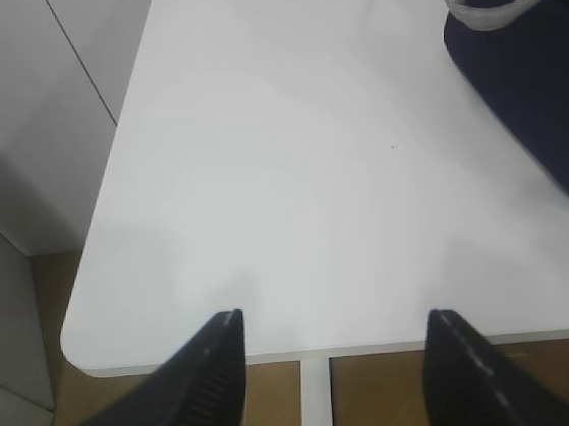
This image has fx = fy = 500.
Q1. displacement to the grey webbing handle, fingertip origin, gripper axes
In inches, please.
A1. It's 3.6 inches right, 3.1 inches up and 9.6 inches forward.

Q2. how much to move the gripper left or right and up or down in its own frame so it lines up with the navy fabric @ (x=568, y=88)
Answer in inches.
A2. In the end effector's frame, pointing the fingers straight at the navy fabric @ (x=568, y=88) calls for a shift of 6.3 inches right and 1.3 inches up.

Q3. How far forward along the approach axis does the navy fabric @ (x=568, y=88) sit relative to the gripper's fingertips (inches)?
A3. 9.8 inches or so.

